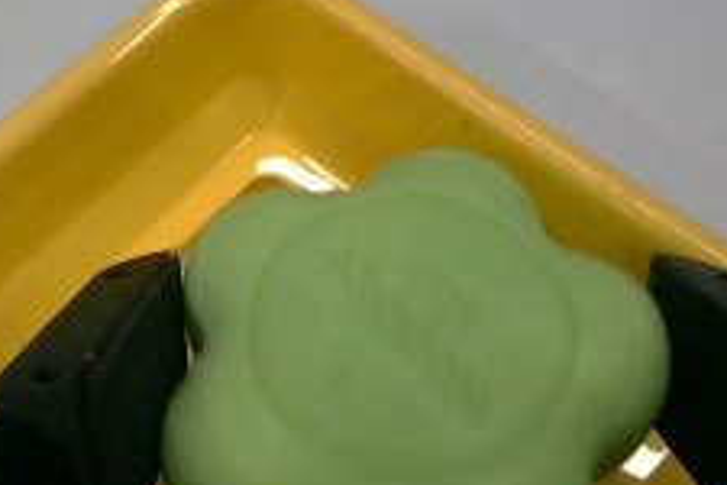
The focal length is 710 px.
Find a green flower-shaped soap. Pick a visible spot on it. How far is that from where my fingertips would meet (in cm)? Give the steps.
Where the fingertips would meet: pixel (406, 315), depth ≈ 11.2 cm
Green flower-shaped soap: pixel (424, 383), depth ≈ 7.2 cm
Forward = object depth - fingertip depth = 7.2 - 11.2 = -4.0 cm
Right of the fingertips ≈ -0.1 cm
Down from the fingertips ≈ 0.5 cm
Distance = sqrt(forward^2 + right^2 + down^2) = sqrt((-4.0)^2 + (-0.1)^2 + 0.5^2) = 4.0 cm
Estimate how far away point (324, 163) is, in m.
0.139
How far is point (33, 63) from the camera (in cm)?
16.2
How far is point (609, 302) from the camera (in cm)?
7.8
